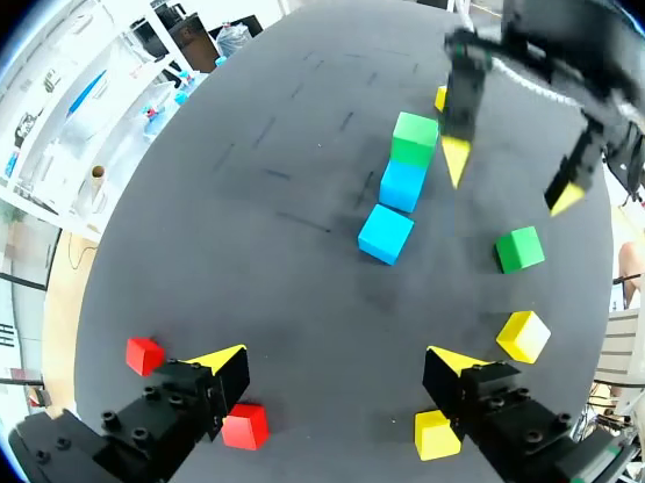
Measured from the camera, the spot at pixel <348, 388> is 162 mm away.
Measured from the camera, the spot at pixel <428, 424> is 123 mm away.
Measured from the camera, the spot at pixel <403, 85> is 248 mm away.
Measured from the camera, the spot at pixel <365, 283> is 185 mm away.
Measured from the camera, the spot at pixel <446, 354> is 83 mm away.
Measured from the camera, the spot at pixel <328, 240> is 201 mm away.
